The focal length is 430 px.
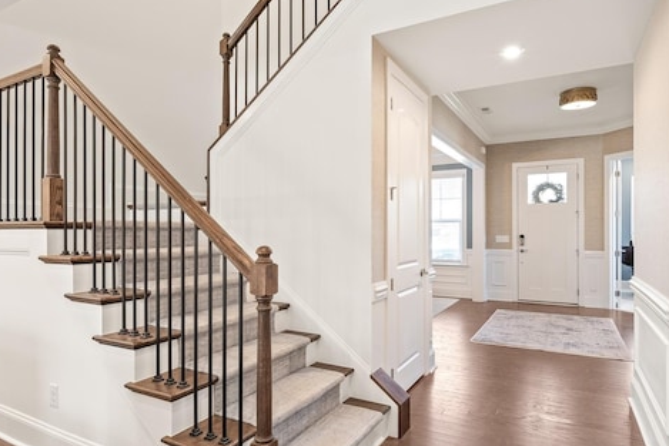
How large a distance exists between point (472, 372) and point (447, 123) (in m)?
3.07

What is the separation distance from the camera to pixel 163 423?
1.93 m

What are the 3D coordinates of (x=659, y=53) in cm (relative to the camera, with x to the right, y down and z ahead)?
(174, -91, 229)

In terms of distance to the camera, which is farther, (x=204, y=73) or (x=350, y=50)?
(x=204, y=73)

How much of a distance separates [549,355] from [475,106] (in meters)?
3.24

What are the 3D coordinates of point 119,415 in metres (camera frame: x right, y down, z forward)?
(-1.05, 0.94, 2.10)

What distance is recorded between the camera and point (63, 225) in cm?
250

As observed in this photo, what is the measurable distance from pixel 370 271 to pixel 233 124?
5.27 ft

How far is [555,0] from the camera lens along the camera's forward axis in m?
2.31

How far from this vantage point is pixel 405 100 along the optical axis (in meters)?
3.31

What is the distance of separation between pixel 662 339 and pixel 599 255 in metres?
5.14

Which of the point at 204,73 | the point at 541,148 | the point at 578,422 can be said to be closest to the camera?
the point at 578,422

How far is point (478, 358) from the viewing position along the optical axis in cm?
416

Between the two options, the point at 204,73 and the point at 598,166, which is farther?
the point at 598,166

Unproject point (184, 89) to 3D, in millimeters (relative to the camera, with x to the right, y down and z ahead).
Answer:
(-1598, -1428, 4707)

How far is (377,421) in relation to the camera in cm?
248

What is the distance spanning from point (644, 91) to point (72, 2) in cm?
451

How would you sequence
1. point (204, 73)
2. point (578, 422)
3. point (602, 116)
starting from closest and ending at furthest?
point (578, 422), point (204, 73), point (602, 116)

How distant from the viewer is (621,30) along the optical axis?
2631mm

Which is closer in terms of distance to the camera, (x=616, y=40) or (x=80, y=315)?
(x=80, y=315)

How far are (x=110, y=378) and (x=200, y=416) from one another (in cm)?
49

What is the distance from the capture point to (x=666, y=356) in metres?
2.04

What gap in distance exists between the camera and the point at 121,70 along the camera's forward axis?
4.16 meters
